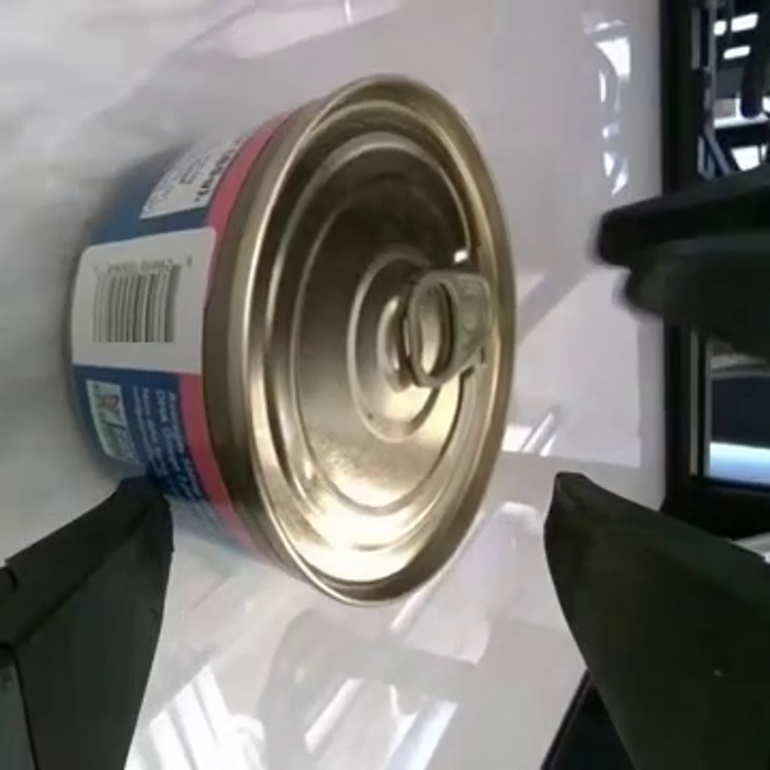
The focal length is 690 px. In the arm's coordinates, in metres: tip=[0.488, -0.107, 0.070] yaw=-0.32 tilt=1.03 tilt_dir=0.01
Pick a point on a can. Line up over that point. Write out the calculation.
Can: at (294, 328)
Where the gripper would land: (356, 512)
Error right in the image ≈ -0.018 m
Error up in the image ≈ 0.028 m
Image right, in the arm's axes = (cos(yaw), sin(yaw)) = (cos(-0.32), sin(-0.32)) = (0.949, -0.315)
Image up, in the arm's axes = (-sin(yaw), cos(yaw)) = (0.315, 0.949)
Move = error right × image right + error up × image up = -0.018 × (0.949, -0.315) + 0.028 × (0.315, 0.949) = (-0.008, 0.032) m
Target = tip + move = (0.488, -0.107) + (-0.008, 0.032) = (0.480, -0.075) m
Length of the move = √((-0.008)² + 0.032²) = 0.033 m
Lined up to begin with (within 0.02 m)? 0.033 ≥ 0.02, so no
